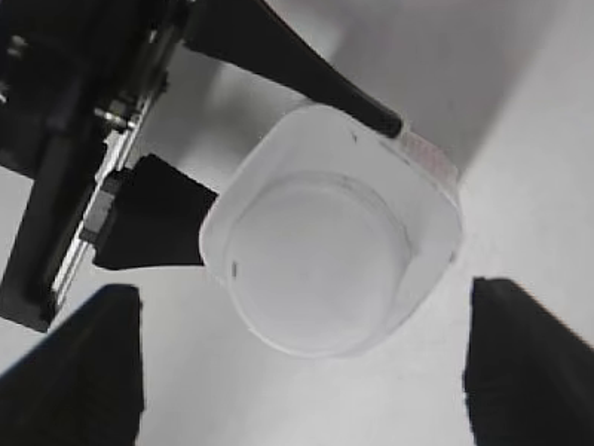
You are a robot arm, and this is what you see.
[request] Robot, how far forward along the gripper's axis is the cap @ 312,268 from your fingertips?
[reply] 0.032 meters.
